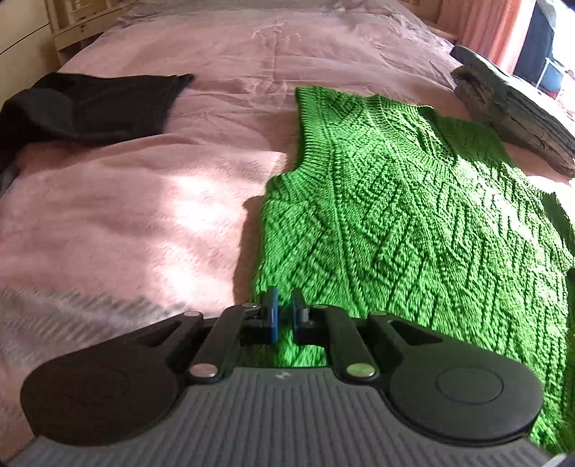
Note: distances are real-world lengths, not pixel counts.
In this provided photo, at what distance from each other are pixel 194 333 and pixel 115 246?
125 mm

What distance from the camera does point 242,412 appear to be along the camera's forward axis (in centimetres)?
4.6

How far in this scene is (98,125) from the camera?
0.28m

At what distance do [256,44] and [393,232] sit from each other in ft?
1.67

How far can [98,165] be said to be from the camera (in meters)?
0.23

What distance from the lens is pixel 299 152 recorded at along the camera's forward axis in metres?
0.26

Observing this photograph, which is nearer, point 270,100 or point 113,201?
point 113,201

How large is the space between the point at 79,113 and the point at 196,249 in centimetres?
32.8

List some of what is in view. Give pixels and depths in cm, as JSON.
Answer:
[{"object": "black garment", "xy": [86, 104], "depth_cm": 30.3}, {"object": "pink bed", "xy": [151, 187], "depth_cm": 20.9}]

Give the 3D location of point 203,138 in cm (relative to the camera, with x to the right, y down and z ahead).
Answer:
(-8.6, -9.8, 27.0)

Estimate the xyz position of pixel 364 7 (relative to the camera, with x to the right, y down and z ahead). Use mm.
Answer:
(345, -936, 800)

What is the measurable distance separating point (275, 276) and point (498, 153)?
0.38 m

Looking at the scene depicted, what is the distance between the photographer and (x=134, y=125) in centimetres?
28.0

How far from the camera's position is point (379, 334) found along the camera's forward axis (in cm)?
8.1

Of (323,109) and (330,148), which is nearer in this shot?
(330,148)

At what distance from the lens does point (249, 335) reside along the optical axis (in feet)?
0.31

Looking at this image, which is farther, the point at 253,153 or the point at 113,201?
the point at 253,153

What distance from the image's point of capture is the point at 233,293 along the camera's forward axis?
16.8 cm
